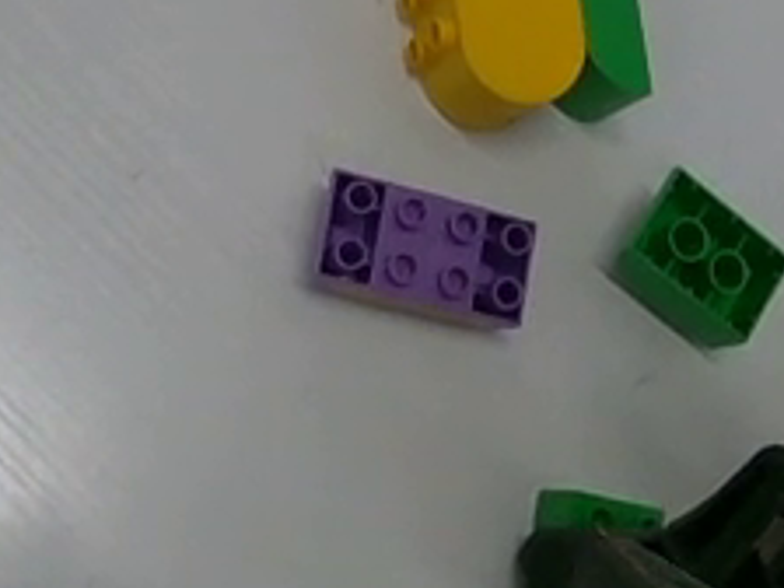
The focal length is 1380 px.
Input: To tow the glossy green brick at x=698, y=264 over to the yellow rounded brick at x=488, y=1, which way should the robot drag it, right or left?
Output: left
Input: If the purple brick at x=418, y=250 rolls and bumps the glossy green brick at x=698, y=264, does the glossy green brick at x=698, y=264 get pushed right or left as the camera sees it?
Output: right
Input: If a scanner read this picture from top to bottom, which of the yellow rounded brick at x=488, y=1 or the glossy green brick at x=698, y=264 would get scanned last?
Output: the glossy green brick
